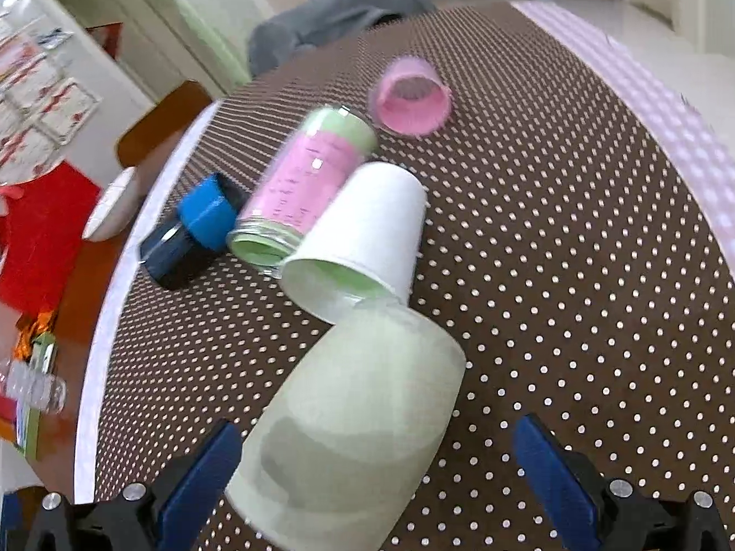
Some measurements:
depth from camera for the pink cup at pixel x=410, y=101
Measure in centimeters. 25.5 centimeters, roughly.
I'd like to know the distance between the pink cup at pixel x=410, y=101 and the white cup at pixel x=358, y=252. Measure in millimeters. 196 millimeters or so.
